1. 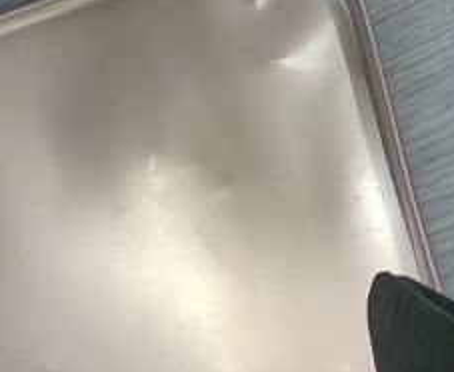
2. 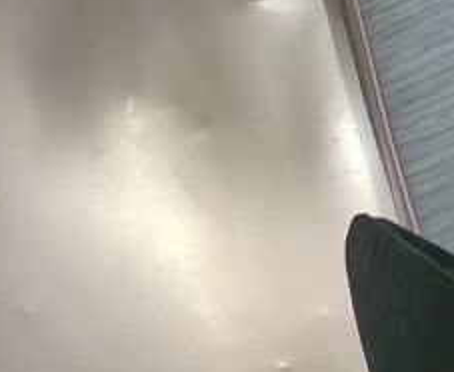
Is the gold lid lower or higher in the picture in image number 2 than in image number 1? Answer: higher
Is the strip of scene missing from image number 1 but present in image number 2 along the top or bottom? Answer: bottom
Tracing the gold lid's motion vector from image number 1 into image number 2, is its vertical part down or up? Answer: up
